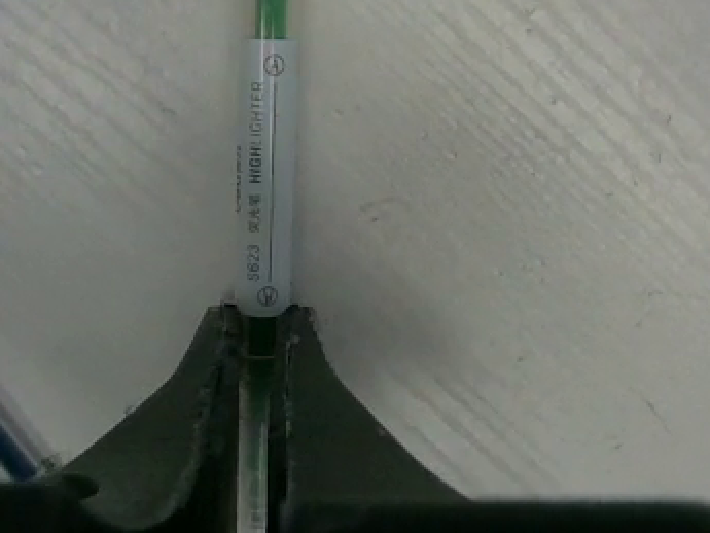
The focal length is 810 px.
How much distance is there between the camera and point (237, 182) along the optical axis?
5.56 inches

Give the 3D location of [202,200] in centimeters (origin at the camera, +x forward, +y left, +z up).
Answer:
(14.4, 2.8, 1.2)

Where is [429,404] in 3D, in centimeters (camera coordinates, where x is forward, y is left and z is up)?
(15.7, -1.4, -2.6)

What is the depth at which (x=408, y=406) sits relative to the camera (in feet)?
0.514

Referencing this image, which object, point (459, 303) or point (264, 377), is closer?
point (264, 377)

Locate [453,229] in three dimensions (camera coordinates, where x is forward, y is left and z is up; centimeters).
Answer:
(14.6, -1.8, 0.7)

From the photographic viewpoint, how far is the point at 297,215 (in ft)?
0.475

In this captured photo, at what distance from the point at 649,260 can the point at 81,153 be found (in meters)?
0.105

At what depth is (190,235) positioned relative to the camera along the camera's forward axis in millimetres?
145

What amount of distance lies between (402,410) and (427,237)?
35 millimetres

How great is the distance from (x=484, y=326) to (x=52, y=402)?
8.4 cm

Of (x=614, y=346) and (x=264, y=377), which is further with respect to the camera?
(x=614, y=346)

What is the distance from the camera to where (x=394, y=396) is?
0.156 m

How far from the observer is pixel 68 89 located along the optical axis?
13.7 centimetres

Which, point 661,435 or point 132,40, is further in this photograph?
point 661,435

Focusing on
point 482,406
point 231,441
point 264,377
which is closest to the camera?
point 231,441

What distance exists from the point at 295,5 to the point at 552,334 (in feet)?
0.251

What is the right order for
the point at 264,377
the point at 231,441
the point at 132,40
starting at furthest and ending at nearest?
the point at 132,40 > the point at 264,377 > the point at 231,441

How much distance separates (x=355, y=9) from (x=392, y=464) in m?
0.082

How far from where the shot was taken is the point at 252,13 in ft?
0.439

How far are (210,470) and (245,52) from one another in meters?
0.078

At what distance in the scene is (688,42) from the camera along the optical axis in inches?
5.40

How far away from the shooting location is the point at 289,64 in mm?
134
